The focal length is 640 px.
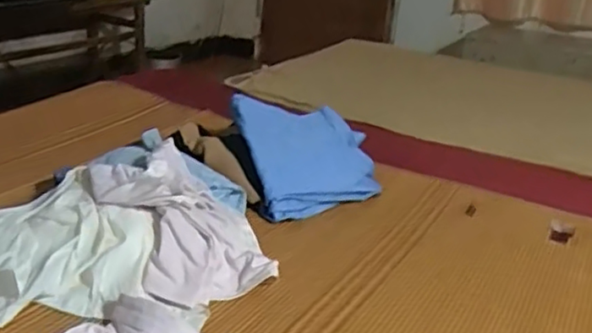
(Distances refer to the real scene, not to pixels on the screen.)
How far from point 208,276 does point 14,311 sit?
228 millimetres

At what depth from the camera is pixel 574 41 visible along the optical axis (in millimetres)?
2639

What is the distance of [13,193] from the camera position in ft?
3.17

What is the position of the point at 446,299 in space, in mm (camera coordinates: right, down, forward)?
(199, 176, 886)

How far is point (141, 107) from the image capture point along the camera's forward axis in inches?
54.95

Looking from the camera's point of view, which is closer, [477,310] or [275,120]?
[477,310]

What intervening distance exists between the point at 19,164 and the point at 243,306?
21.01 inches

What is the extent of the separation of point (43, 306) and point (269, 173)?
42.8cm

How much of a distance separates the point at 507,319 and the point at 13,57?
2026 mm

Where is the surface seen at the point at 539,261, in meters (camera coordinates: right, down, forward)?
(0.360, 0.139, 0.996)

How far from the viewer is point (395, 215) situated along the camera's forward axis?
1.08 meters

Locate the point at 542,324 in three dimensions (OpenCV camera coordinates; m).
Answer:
(0.308, 0.197, 0.850)

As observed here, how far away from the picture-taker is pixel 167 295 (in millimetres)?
769

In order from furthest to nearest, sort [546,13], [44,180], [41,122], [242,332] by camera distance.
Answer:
[546,13], [41,122], [44,180], [242,332]

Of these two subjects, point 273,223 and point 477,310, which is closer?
point 477,310

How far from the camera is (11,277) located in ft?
2.36

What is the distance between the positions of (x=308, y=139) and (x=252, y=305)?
41.6 centimetres

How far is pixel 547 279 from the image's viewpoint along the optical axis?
95.6cm

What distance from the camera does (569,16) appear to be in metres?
2.68

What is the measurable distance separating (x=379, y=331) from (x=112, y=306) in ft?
1.04

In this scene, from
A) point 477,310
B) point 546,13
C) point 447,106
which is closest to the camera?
point 477,310

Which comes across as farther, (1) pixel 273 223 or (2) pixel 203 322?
(1) pixel 273 223

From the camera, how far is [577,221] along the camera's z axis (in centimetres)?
111.3
